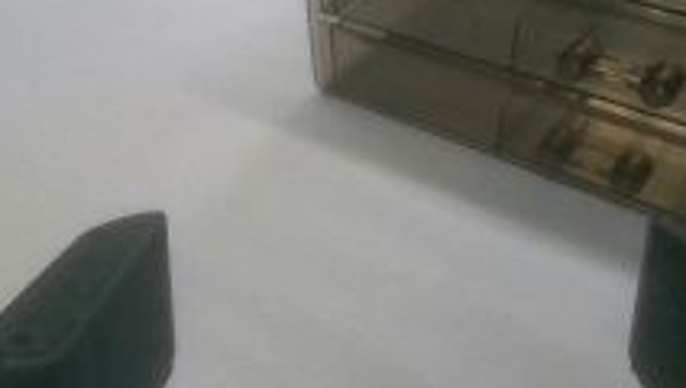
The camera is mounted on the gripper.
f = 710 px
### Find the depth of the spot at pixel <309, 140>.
27.8 centimeters.

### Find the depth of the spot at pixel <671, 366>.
9.1 centimeters.

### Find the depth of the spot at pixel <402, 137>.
27.6 centimeters.

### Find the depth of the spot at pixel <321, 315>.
21.7 centimeters.

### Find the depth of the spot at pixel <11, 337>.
6.7 centimeters.

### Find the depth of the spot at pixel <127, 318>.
8.1 centimeters.

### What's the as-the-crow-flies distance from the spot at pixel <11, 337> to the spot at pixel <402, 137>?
21.9 centimeters.

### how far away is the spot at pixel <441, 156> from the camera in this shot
26.6 centimeters.

